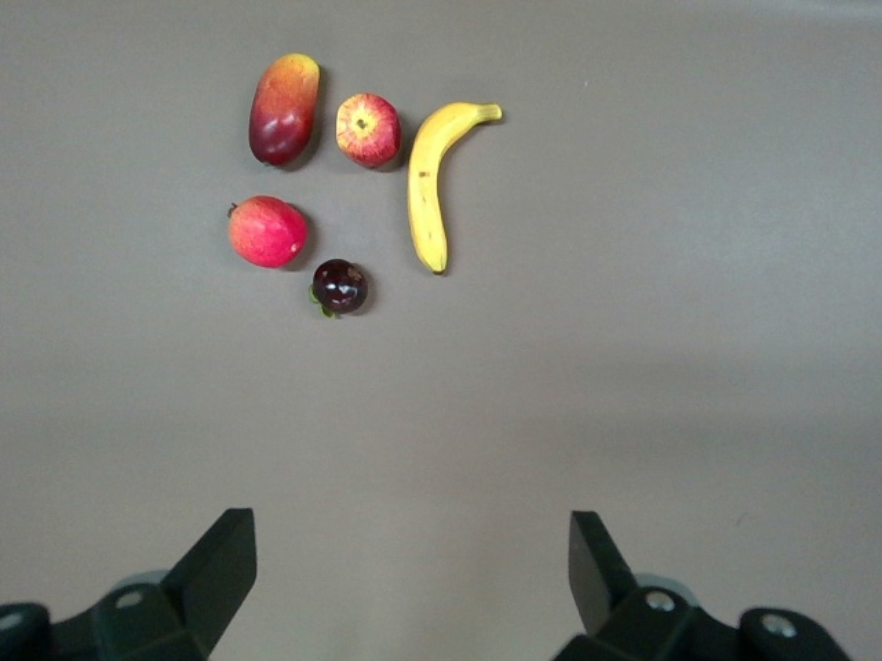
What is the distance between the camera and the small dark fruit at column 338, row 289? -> About 57.8 centimetres.
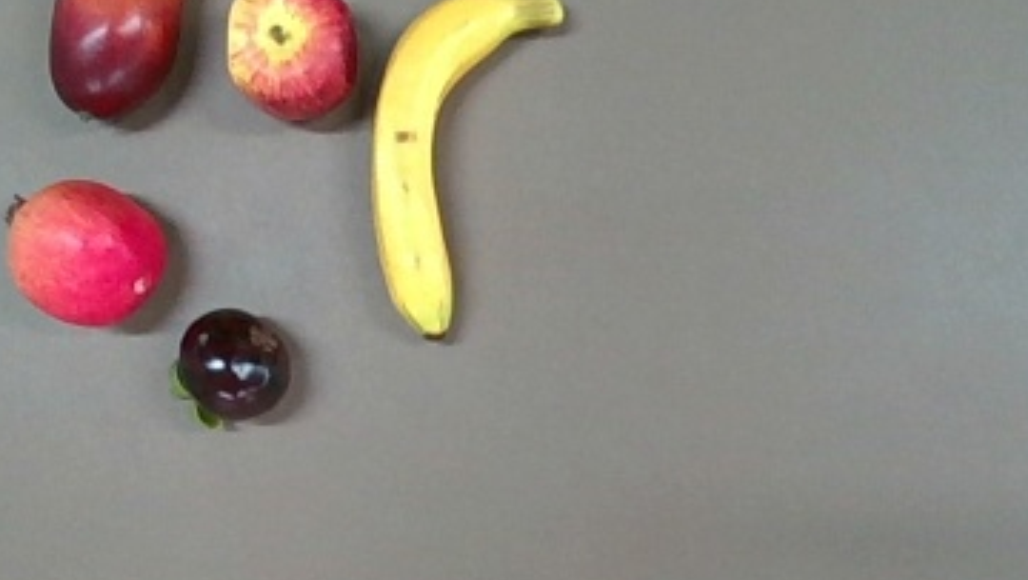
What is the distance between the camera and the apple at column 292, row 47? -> About 55.6 centimetres.
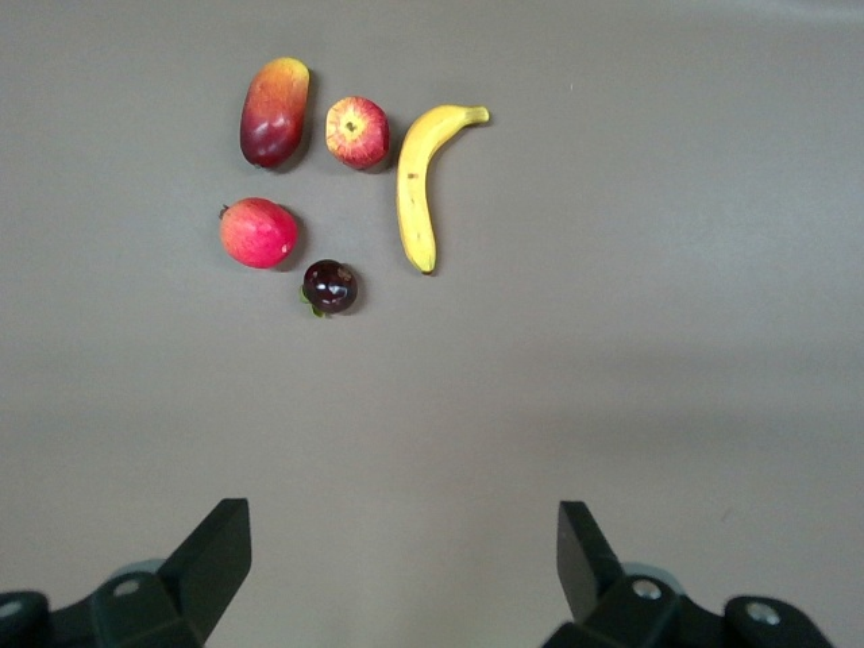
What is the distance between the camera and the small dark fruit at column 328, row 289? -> About 57.4 centimetres.
